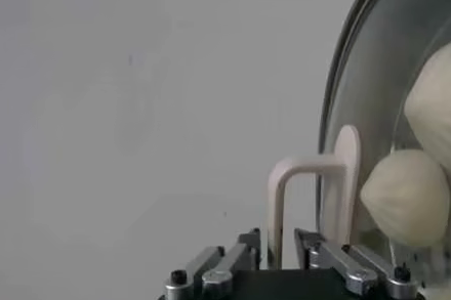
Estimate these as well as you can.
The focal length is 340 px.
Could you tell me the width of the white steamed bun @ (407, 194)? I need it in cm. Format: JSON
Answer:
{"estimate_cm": 6.0}
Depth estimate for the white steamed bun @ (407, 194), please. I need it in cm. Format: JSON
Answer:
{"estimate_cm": 24.0}
